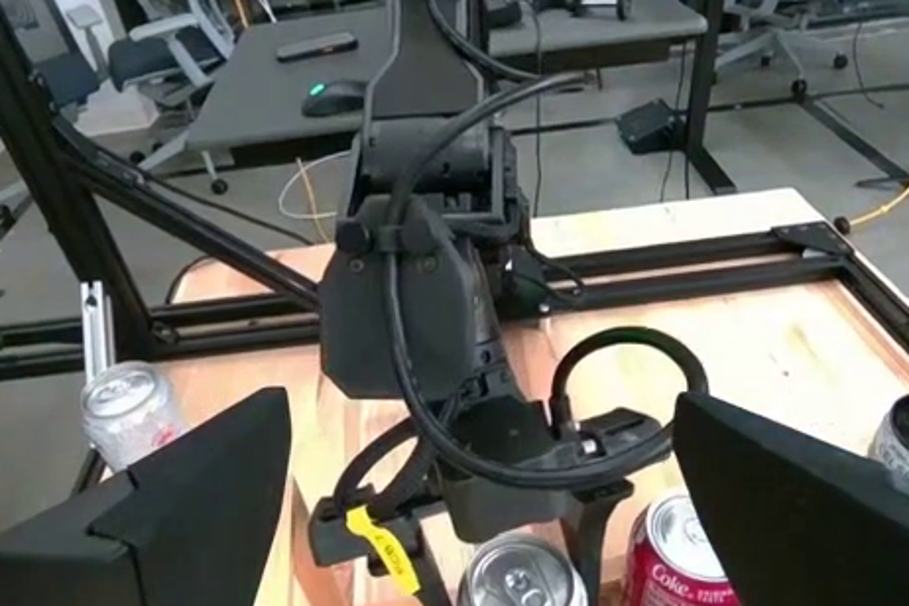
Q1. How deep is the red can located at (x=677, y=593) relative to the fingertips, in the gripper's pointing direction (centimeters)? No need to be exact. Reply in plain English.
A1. Depth-wise, along the approach, the red can located at (x=677, y=593) lies in front of the fingers by 14 cm.

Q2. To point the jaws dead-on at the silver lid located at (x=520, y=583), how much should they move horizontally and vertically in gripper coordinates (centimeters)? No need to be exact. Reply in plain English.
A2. The alignment correction needed for the silver lid located at (x=520, y=583) in the gripper's frame is 3 cm right and 19 cm down.

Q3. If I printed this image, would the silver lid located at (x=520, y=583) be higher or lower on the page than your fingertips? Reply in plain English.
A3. In the image, the silver lid located at (x=520, y=583) appears lower than the fingertips.

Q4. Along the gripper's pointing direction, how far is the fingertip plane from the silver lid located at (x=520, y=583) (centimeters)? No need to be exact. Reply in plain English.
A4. The forward distance from the fingertips along the gripper's pointing direction to the silver lid located at (x=520, y=583) is 15 cm.

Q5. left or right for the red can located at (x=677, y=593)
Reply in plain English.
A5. In the photo, the red can located at (x=677, y=593) is found to the right of the gripper.

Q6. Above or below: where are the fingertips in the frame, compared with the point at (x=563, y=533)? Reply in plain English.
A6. The fingertips appear above the point at (x=563, y=533) in the frame.

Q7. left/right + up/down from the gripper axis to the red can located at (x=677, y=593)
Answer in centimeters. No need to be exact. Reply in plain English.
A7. The sideways and vertical offset from the gripper's axis to the red can located at (x=677, y=593) is 11 cm right and 19 cm down.

